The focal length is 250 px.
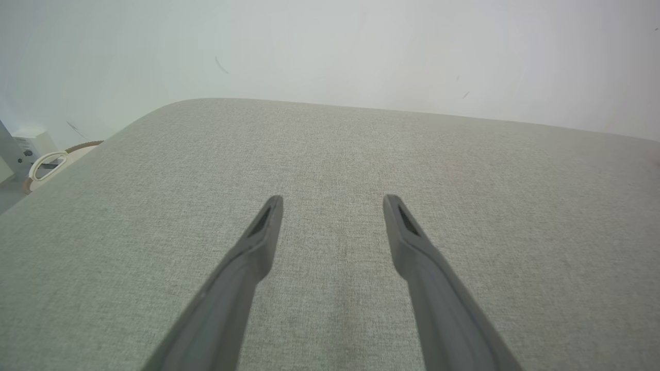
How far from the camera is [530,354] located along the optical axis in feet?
0.456

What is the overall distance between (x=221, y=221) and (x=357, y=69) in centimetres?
47.6

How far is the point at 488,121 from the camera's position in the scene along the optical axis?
0.416m

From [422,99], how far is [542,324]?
20.79 inches

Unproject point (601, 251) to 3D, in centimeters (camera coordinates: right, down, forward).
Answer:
(22.3, 5.9, 19.1)

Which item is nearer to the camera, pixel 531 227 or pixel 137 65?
pixel 531 227

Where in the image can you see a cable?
(32, 169)

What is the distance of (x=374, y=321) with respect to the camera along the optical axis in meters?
0.150

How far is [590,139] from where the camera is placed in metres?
0.387

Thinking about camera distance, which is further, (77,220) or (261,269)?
(77,220)

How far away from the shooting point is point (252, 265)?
0.255 ft

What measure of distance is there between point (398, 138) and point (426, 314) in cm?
27.3

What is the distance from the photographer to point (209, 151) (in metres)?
0.275

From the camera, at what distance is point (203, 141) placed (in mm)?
292

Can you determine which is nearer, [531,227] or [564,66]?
[531,227]

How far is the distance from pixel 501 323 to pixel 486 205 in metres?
0.104

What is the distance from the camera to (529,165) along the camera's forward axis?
0.283m

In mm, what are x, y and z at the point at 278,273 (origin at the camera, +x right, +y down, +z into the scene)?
(-33, 64, 170)
